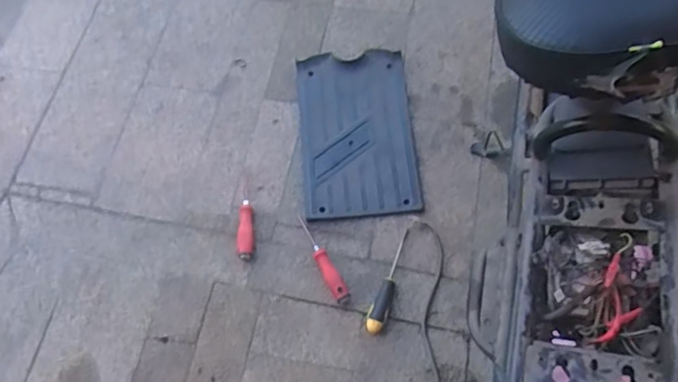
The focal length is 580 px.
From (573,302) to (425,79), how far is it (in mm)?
808

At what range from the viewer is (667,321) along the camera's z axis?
1.799 ft

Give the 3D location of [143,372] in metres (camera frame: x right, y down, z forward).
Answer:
(-0.358, 0.331, 1.060)

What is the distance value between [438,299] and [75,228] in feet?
2.455

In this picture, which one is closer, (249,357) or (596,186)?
(596,186)

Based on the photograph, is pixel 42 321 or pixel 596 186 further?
pixel 42 321

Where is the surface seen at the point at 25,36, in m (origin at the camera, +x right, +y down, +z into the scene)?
(-0.754, -0.372, 1.393)

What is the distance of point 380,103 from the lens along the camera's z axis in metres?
1.296

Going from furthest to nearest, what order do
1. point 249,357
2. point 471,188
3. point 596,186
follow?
point 471,188 > point 249,357 > point 596,186

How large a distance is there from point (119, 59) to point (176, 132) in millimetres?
272

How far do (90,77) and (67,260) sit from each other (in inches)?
18.04

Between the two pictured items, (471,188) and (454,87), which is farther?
(454,87)

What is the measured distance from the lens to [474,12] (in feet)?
4.517

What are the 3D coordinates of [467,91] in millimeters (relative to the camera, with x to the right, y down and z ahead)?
(287, -222, 1299)

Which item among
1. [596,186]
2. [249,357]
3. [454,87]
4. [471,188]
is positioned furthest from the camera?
[454,87]

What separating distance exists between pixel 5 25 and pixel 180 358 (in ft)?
3.134

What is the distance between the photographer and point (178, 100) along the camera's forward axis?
52.71 inches

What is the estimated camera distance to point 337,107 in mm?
1296

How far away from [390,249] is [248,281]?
0.285 m

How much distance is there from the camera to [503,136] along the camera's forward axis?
48.11 inches

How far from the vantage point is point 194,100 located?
1327mm

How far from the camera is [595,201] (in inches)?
25.43

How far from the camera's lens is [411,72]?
1326 millimetres
